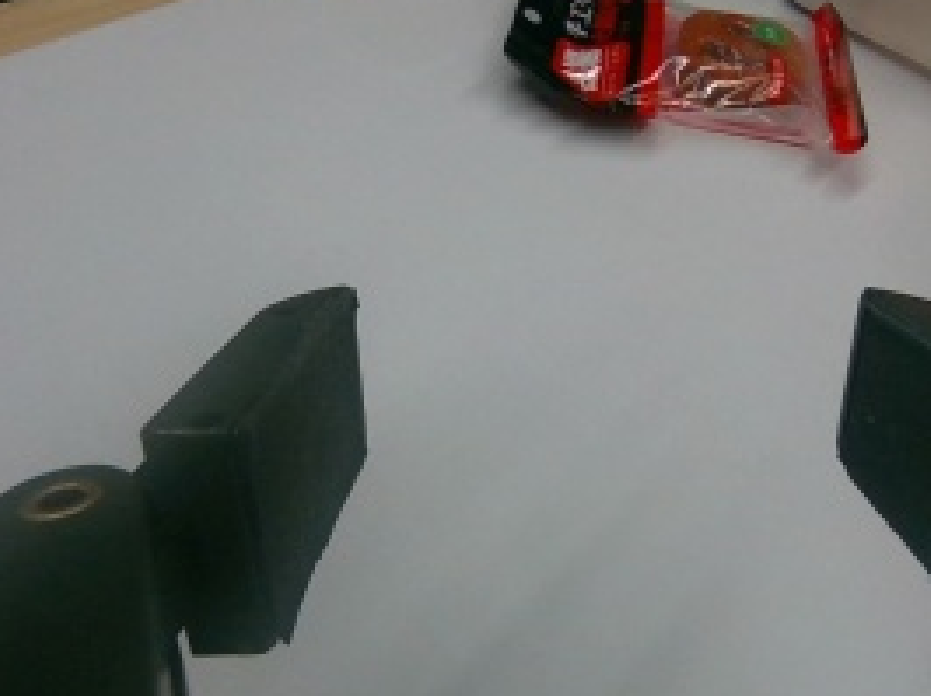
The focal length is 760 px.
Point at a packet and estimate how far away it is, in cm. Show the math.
Pixel: (635, 54)
Edges: (515, 15), (857, 91)
Apparent size = sqrt((857 - 515)^2 + (91 - 15)^2) = 350 px
Real size: about 14.9 cm
Distance from the camera = focal length * real size / apparent size = 760 * 14.9 / 350 = 32.4 cm
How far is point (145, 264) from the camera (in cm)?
24.4
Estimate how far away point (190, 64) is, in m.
0.311
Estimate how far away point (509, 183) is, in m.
0.288
